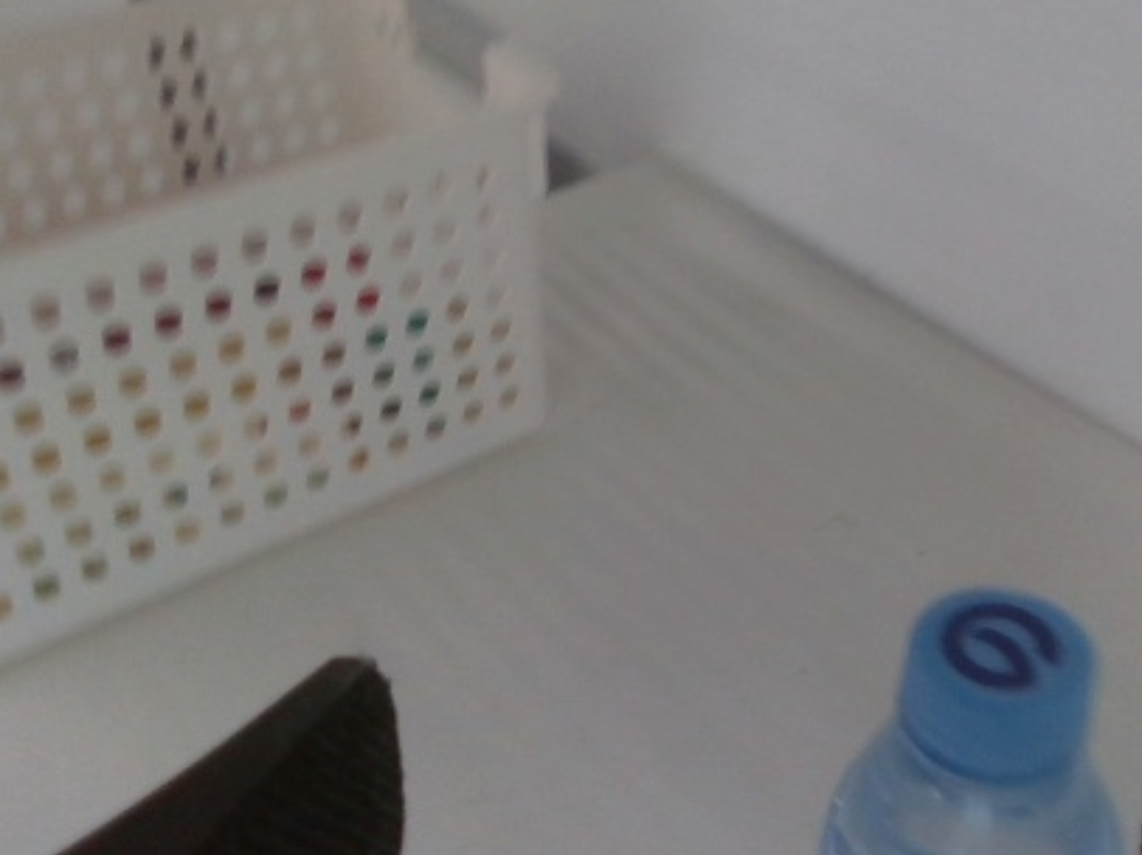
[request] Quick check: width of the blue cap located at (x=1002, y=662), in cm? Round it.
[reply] Roughly 3 centimeters.
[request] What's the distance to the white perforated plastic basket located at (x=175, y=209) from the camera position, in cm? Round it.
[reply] Roughly 36 centimeters.
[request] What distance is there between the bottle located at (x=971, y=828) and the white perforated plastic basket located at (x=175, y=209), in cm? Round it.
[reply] Roughly 28 centimeters.
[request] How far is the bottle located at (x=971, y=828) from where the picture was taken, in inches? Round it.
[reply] Roughly 8 inches.
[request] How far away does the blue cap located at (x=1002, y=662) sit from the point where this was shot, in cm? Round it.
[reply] Roughly 20 centimeters.
